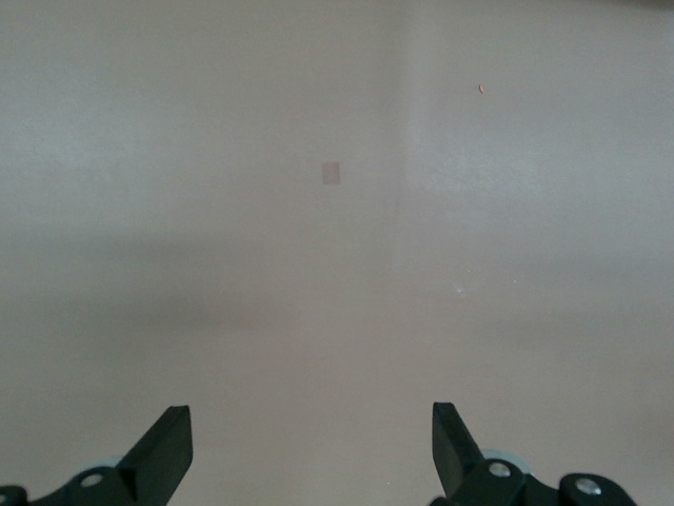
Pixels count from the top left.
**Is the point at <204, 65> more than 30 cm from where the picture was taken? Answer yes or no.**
yes

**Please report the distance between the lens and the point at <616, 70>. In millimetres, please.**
549 mm

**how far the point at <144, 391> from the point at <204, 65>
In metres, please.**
0.457 m

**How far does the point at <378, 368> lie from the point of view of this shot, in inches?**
23.5 in

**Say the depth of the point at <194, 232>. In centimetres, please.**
55.4 cm

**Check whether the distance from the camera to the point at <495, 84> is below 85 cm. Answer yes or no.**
yes

